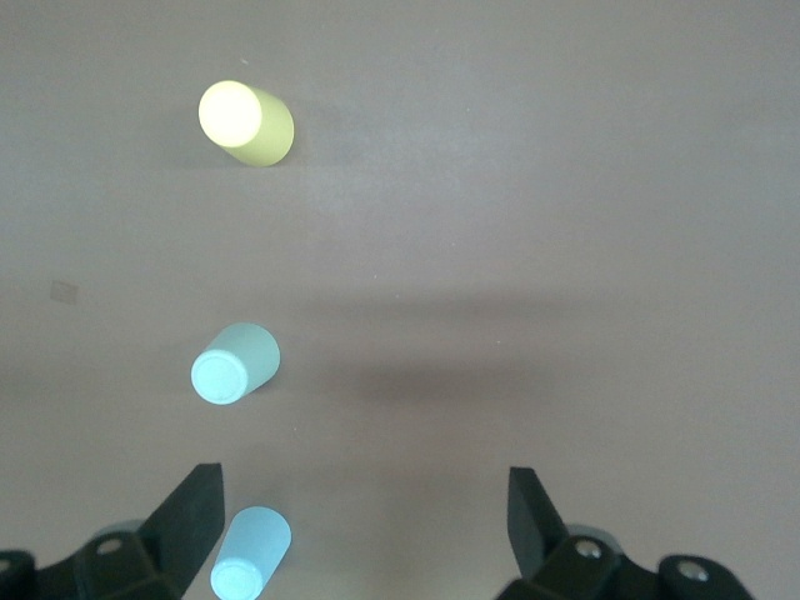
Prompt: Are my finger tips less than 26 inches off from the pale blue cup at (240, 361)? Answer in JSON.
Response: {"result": true}

